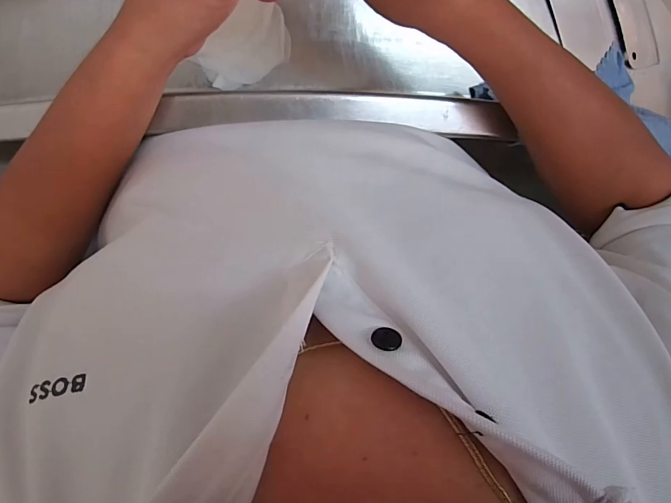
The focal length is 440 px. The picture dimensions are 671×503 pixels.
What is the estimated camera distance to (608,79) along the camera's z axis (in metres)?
0.470

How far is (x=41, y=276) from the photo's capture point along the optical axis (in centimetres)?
22.1

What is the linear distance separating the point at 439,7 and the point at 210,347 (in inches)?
8.52

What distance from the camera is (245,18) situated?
1.262 ft

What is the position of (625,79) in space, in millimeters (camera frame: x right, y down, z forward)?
(409, -210, 470)

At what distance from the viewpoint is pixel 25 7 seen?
0.337 metres

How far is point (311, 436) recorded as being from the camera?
14.5cm

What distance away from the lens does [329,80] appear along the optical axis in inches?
16.73

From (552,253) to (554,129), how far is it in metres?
0.101

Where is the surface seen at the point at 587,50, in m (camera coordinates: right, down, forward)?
(0.337, -0.238, 0.454)

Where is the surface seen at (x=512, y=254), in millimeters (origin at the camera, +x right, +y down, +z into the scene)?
(83, 3, 195)

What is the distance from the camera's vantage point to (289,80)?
0.417m

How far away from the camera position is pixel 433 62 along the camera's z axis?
1.434 ft

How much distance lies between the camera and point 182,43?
0.704ft
